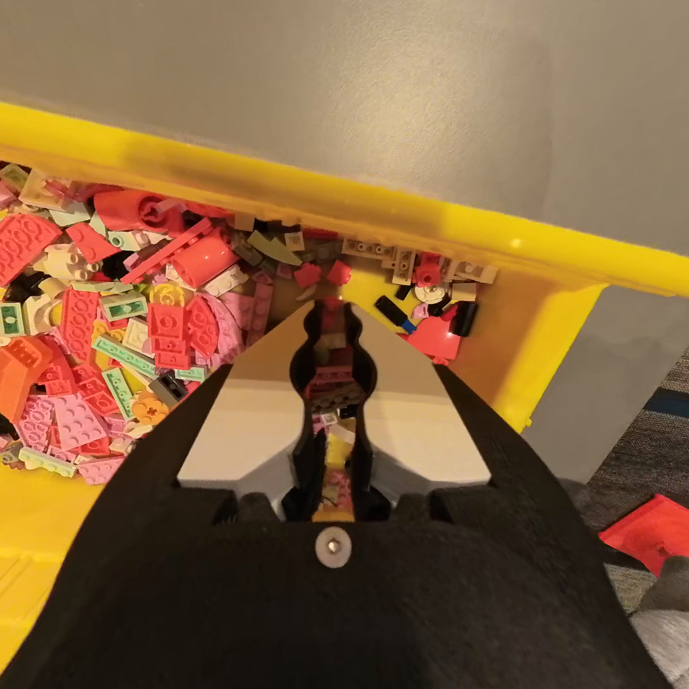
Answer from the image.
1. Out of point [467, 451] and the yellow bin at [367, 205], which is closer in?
the yellow bin at [367, 205]
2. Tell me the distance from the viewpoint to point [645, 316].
15.9 centimetres
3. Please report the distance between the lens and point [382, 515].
19.9 centimetres
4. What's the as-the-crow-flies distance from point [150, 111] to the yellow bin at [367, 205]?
13.6 centimetres
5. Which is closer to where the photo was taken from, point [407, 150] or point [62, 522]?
point [407, 150]
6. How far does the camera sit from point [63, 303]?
14.7 centimetres
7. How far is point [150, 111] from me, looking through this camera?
12.1 centimetres
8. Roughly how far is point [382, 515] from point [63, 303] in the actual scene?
21.4 centimetres
